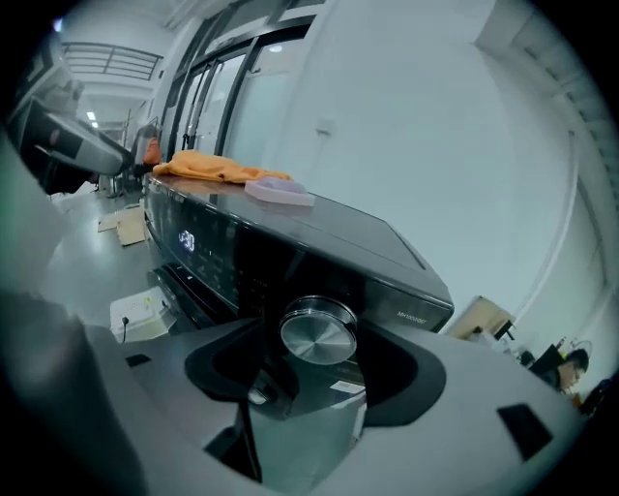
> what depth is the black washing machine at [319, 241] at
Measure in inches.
4.3 in.
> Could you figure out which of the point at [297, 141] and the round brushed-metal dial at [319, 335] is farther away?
The point at [297, 141].
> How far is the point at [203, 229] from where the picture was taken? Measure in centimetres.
13.5 cm.
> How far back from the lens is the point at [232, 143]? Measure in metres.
1.364 m.
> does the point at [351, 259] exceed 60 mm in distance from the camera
Yes.
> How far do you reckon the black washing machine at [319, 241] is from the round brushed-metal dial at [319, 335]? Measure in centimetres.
6.8 cm.
